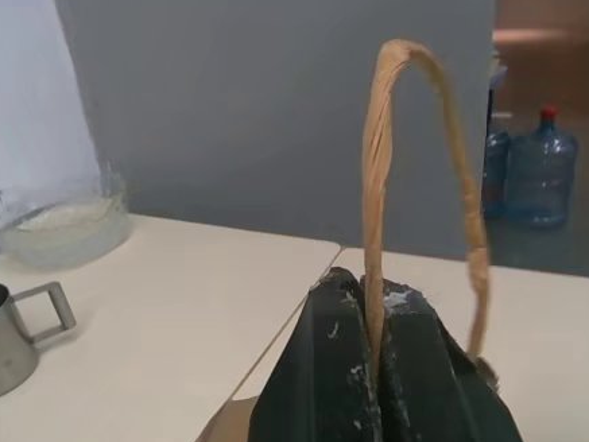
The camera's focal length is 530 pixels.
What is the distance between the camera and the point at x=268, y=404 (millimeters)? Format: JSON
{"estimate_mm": 64}
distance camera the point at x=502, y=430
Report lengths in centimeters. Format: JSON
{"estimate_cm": 6.0}
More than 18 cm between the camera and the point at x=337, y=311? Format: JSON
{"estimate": false}
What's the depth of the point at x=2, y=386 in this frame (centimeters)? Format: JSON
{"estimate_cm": 41.8}
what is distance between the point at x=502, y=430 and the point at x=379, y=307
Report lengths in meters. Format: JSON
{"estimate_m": 0.023}
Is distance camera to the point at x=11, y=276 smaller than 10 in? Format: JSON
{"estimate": false}
